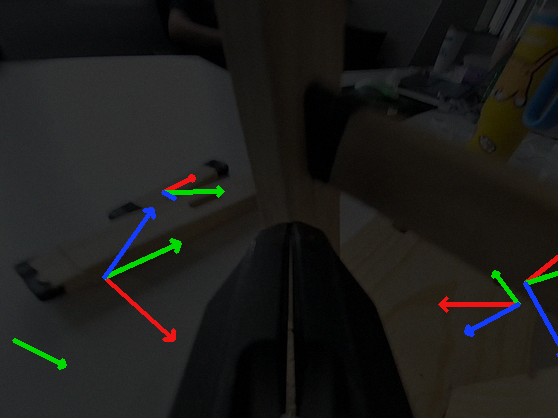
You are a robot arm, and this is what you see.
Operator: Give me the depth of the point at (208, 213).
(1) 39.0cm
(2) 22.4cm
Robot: 2
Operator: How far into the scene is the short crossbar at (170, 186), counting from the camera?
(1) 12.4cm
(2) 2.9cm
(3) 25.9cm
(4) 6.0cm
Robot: 3
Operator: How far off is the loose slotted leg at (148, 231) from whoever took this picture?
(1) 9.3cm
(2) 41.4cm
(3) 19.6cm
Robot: 3
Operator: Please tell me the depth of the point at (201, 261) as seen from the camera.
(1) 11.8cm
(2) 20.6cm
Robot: 2
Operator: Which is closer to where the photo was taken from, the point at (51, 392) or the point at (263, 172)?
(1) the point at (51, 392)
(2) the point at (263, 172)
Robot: 2
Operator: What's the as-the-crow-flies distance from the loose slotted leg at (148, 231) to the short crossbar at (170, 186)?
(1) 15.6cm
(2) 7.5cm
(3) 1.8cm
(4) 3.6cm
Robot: 2
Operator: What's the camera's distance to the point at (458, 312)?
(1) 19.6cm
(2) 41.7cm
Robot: 1
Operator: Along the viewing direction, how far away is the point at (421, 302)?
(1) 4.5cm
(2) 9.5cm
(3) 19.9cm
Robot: 3
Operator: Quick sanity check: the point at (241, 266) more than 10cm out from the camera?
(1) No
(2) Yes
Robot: 1
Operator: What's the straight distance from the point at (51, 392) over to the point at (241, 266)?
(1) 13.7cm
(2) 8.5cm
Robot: 1
